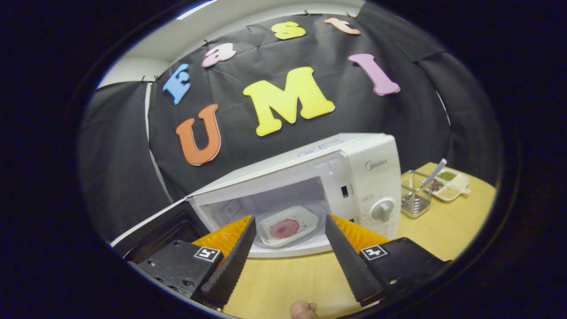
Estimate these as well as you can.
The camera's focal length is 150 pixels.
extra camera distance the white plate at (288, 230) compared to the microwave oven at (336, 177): 122 millimetres
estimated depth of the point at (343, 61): 459 millimetres
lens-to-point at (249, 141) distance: 596 millimetres
